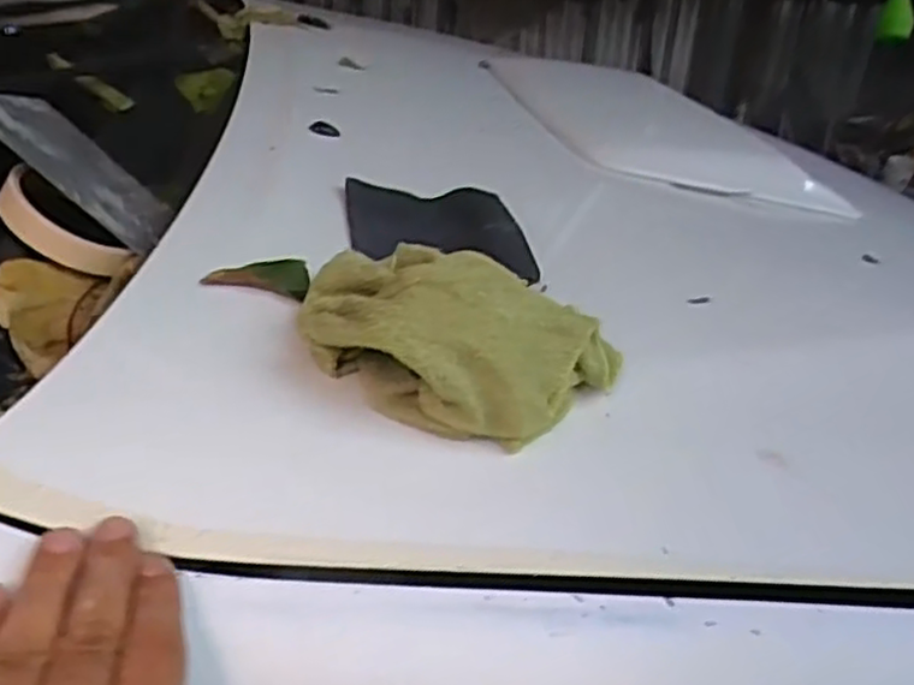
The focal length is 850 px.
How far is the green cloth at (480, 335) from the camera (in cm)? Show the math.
Endpoints: (320, 269), (569, 411)
True size ≈ 13.8 cm
Size in the image = sqrt((569 - 320)^2 + (411 - 269)^2) = 287 px
Distance = focal length * true size / size in the image = 850 * 13.8 / 287 = 40.9 cm
